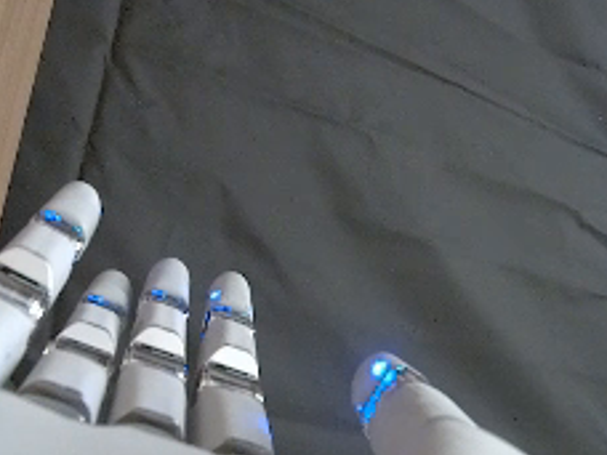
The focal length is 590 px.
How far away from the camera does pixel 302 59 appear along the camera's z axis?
2.048 ft

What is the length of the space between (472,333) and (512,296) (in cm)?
6.6

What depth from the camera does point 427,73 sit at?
677 millimetres

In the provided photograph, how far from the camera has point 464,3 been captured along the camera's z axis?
0.705 meters

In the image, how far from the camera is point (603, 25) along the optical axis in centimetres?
77.5

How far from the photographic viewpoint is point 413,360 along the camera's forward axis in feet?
2.079

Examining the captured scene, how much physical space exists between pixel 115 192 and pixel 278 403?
245 mm

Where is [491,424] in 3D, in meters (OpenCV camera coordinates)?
(0.207, 0.206, 0.661)

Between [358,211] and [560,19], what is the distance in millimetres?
346

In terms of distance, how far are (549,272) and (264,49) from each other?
402 mm

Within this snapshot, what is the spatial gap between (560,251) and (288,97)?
14.32 inches

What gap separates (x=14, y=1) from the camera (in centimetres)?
38.9

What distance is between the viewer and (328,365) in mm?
598

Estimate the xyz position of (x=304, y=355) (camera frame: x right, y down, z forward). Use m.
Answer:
(-0.001, 0.121, 0.589)

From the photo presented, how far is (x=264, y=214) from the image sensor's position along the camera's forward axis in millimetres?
591

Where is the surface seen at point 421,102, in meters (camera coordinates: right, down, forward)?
(0.126, -0.123, 0.671)

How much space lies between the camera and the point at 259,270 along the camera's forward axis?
58.2cm
